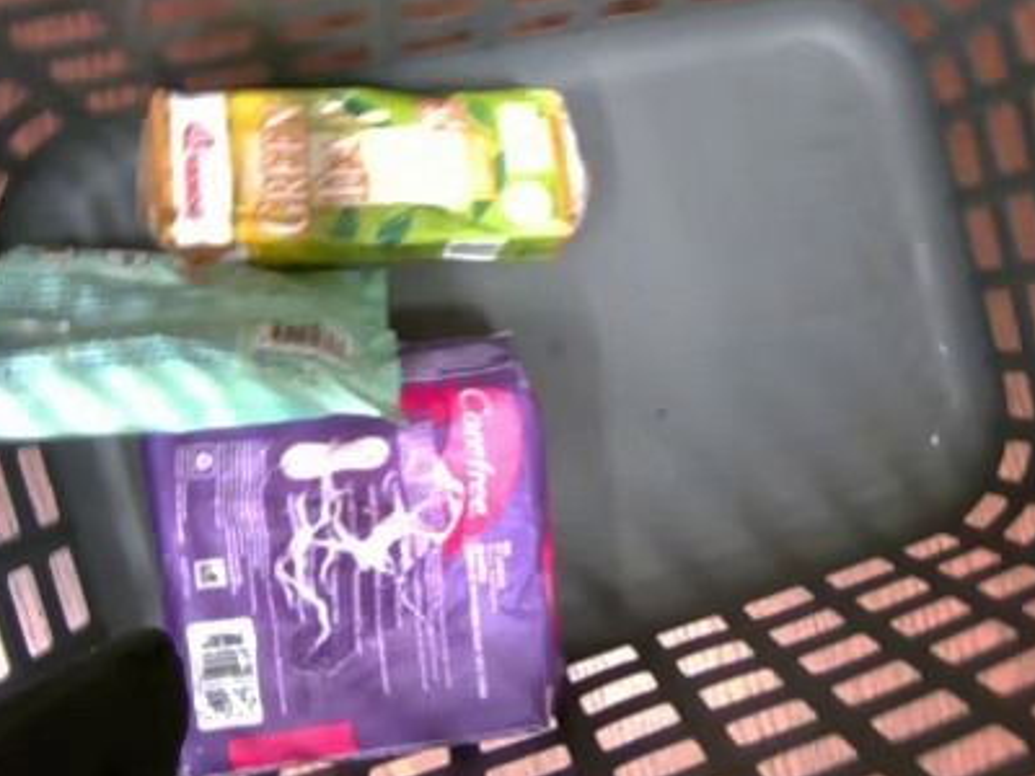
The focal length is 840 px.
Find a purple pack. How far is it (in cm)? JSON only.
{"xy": [358, 549], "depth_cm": 25.1}
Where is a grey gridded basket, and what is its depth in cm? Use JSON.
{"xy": [974, 327], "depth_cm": 36.1}
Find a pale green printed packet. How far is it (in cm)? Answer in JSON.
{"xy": [99, 342], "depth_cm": 22.8}
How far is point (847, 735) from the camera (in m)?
0.235
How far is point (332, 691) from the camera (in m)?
0.252
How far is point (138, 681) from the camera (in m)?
0.085
